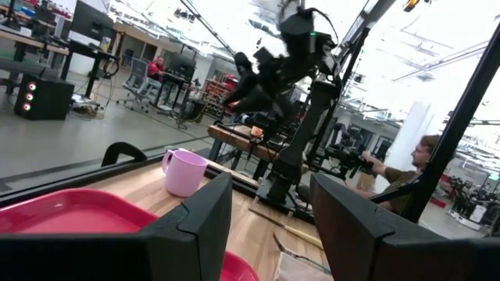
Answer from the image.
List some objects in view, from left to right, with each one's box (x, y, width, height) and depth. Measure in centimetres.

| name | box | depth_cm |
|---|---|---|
| red tray | [0, 188, 259, 93] | 40.7 |
| wooden workbench | [0, 30, 69, 25] | 272.7 |
| black computer tower | [14, 74, 60, 46] | 287.4 |
| black standing desk | [61, 41, 56, 57] | 347.8 |
| black monitor | [71, 0, 45, 41] | 358.2 |
| wooden workbench | [85, 162, 242, 119] | 54.2 |
| gray office chair | [116, 58, 45, 55] | 522.1 |
| black standing desk | [151, 73, 39, 37] | 526.9 |
| pink mug | [162, 150, 46, 47] | 58.3 |
| black monitor | [168, 52, 28, 28] | 527.3 |
| wooden workbench | [208, 125, 69, 37] | 181.3 |

